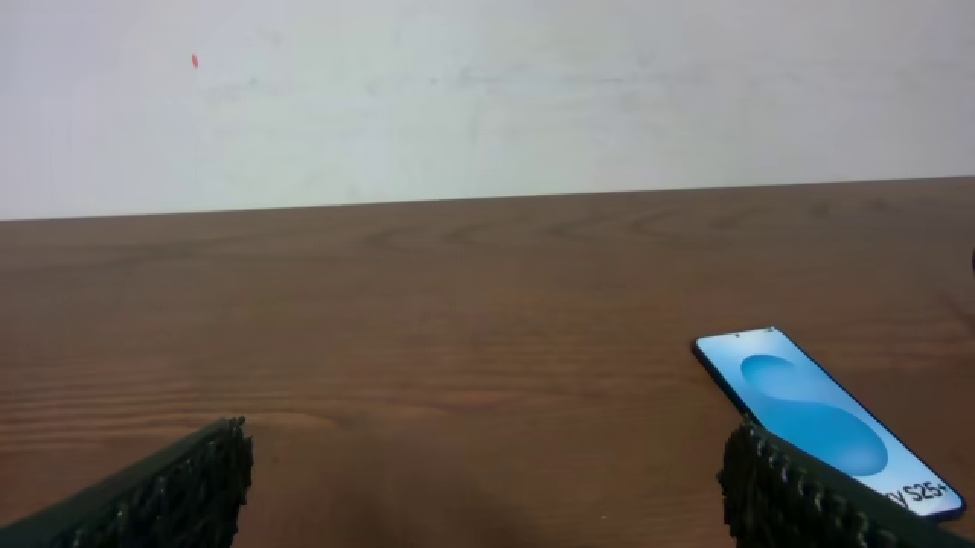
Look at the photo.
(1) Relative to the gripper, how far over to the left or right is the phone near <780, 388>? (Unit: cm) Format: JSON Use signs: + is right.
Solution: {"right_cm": 19.3}
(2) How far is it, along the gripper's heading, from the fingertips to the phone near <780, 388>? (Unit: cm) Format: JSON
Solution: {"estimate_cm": 19.1}
